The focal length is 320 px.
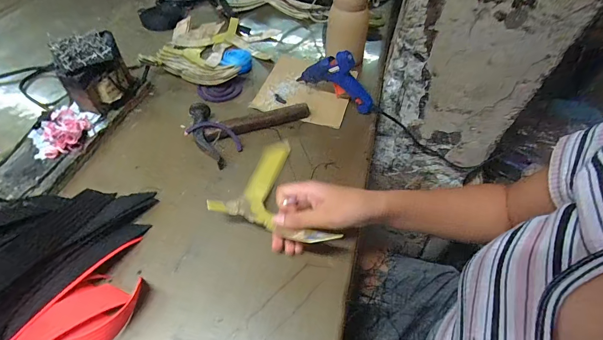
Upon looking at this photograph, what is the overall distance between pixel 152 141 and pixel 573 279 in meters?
0.524

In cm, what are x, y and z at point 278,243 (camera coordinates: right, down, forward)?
(-2.7, 8.8, 37.7)

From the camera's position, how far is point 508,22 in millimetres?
392

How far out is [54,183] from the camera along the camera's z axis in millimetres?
433

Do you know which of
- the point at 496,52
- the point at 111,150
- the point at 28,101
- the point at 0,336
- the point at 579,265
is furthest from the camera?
the point at 28,101

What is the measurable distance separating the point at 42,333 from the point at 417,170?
603mm

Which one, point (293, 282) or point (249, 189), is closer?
point (293, 282)

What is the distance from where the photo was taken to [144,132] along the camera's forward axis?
521 mm

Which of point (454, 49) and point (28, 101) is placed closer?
point (454, 49)

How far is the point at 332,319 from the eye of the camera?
0.341 meters

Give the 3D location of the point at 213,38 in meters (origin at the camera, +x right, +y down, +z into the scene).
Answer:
(-0.190, -0.285, 0.687)

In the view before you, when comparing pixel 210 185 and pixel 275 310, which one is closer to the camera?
pixel 275 310

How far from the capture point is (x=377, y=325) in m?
0.462

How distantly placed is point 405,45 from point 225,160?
0.318m

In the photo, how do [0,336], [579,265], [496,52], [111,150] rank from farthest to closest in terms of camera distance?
[111,150] → [496,52] → [0,336] → [579,265]

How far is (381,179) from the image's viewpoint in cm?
68.0

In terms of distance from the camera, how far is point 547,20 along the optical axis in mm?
380

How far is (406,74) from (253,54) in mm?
305

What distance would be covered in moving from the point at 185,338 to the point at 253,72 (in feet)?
1.508

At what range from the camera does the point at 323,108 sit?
0.544 meters

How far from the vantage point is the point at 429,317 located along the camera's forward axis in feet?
1.473

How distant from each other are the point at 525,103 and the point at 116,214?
58.6 cm

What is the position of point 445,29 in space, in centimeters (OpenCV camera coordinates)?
(19.0, -18.5, 41.7)
